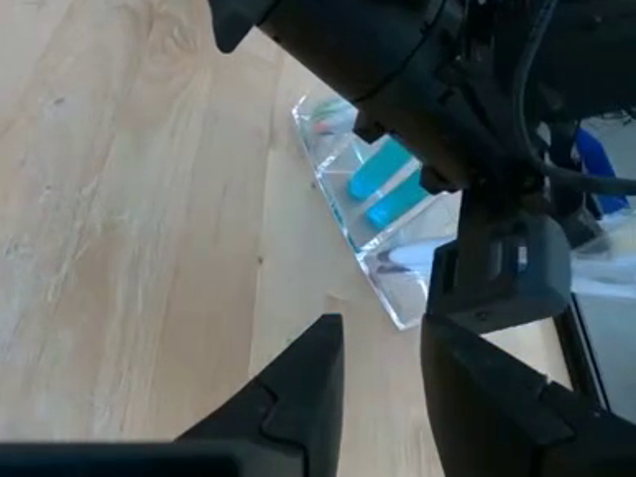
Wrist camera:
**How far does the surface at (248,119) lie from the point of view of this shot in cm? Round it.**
It's roughly 37 centimetres from the lens.

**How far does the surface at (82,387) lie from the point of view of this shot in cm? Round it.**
It's roughly 22 centimetres from the lens.

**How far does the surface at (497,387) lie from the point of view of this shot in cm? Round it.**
It's roughly 7 centimetres from the lens.

